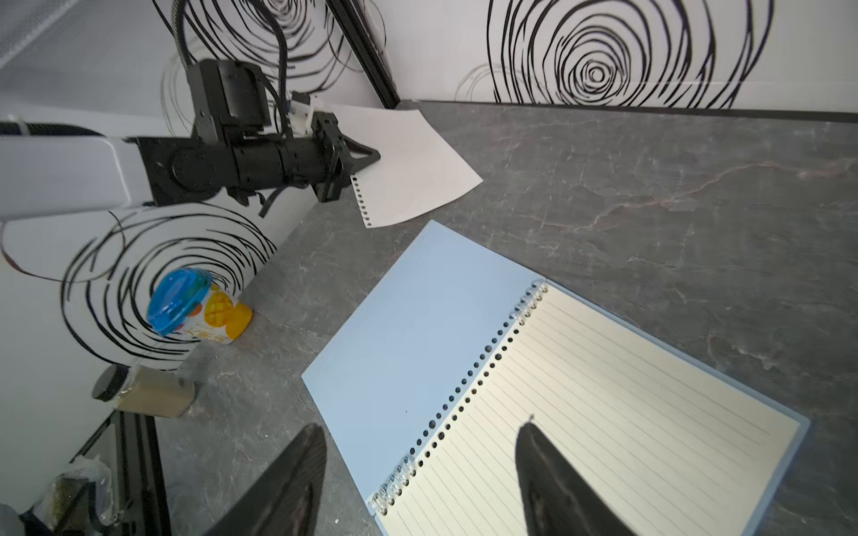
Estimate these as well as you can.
Question: Which way should the camera pan to bring the cream lined page at (671, 443) to the centre of the view, left or right?
A: left B: right
Answer: B

Question: If the blue notebook at (389, 384) slid into the cream lined page at (671, 443), which way would the cream lined page at (671, 443) get knocked from the camera's view, left or right?
A: right B: left
Answer: A

Question: Which direction should the cream lined page at (671, 443) be pushed, away from the camera or toward the camera, so it ends up the same distance from the lens as the blue notebook at (389, 384)?
A: away from the camera B: toward the camera
Answer: A

